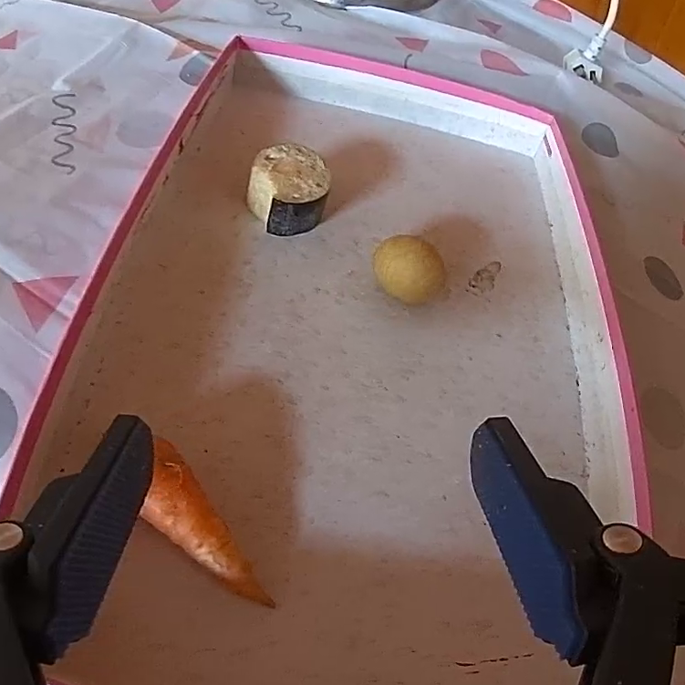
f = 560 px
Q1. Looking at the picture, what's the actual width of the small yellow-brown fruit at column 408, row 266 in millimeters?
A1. Just about 25mm.

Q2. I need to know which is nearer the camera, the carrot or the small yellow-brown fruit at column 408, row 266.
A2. The carrot is closer.

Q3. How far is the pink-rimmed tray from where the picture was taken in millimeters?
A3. Around 183mm.

